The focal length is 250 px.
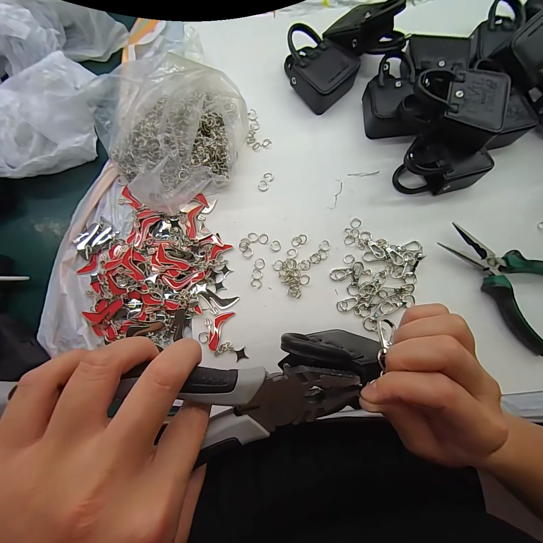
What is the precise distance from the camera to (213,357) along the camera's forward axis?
0.918 feet

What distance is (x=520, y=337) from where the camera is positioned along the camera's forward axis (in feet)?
0.891

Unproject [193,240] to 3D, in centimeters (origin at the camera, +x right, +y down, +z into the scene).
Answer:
(-9.4, -3.7, 30.4)

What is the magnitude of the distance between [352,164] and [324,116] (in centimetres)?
8.2

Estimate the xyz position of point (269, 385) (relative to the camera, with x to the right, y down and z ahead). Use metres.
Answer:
(-0.001, 0.066, 0.147)

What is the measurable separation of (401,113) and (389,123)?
1.6 centimetres

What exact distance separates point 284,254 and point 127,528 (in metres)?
0.252

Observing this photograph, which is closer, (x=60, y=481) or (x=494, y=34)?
(x=60, y=481)

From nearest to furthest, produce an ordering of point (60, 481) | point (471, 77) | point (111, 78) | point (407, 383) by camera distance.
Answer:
point (60, 481) → point (407, 383) → point (471, 77) → point (111, 78)

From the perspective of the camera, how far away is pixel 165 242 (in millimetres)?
306

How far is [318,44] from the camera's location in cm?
33.3

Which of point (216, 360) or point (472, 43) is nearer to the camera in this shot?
point (216, 360)

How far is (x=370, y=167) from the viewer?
0.331 m

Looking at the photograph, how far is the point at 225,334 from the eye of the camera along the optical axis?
287 millimetres

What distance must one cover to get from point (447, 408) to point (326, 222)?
22.7cm

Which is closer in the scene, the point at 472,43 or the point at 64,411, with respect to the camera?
the point at 64,411

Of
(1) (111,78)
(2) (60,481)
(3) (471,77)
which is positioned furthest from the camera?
(1) (111,78)

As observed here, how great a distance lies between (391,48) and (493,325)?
0.358 m

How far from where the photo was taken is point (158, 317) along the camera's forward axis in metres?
0.287

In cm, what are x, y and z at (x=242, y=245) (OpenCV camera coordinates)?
(-3.5, -3.1, 31.0)

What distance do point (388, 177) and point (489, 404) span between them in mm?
270

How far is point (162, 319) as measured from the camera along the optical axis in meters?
0.287

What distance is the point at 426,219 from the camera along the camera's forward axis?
315mm
